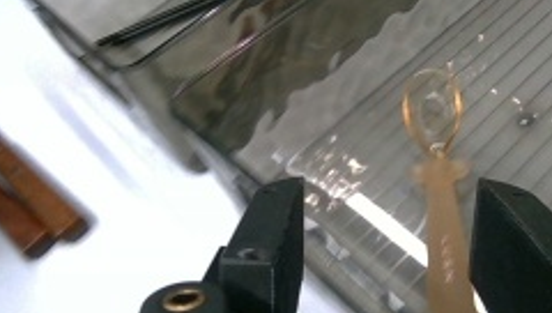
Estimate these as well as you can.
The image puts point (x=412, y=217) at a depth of 21.9 centimeters.
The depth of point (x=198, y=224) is 25.1 centimeters.
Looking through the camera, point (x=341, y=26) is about 23.1 centimeters away.
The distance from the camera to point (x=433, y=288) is 19.2 centimeters.
